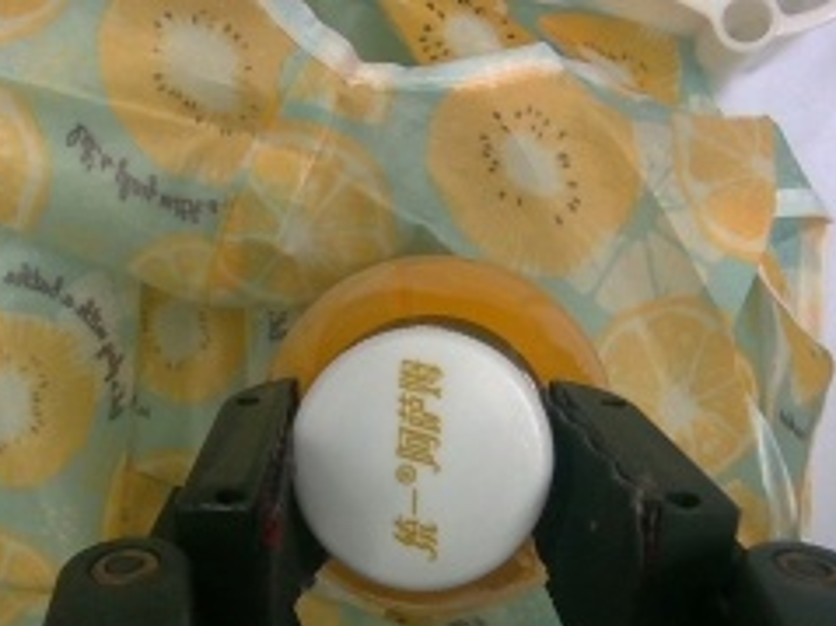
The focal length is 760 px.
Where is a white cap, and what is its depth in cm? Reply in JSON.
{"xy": [421, 445], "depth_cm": 9.1}
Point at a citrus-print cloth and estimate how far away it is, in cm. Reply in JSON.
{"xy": [61, 187], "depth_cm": 16.7}
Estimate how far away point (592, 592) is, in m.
0.084
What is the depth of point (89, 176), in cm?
16.7
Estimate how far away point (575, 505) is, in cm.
8.9
